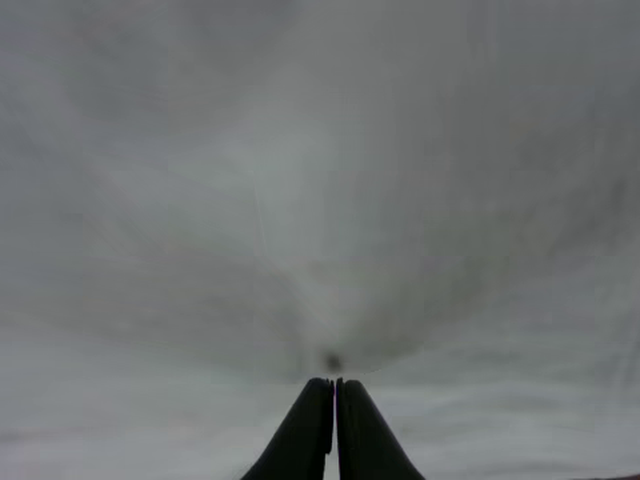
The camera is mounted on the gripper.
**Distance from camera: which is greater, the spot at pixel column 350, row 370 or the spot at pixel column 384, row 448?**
The spot at pixel column 350, row 370.

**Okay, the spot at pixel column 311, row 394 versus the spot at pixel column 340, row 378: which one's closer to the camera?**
The spot at pixel column 311, row 394.

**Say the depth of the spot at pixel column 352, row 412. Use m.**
0.073 meters.

